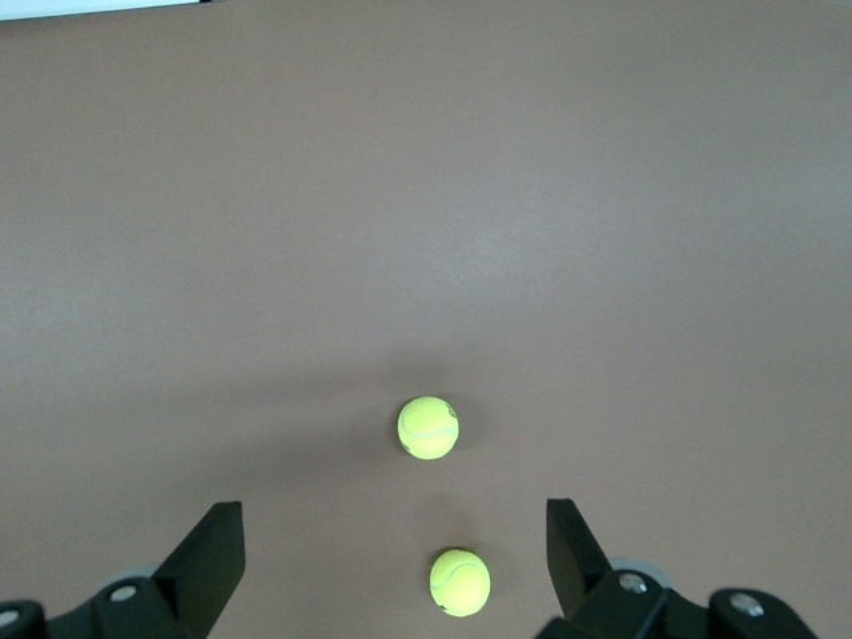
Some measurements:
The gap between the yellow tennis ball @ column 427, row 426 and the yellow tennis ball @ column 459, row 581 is 4.6 in.
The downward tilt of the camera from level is 88°.
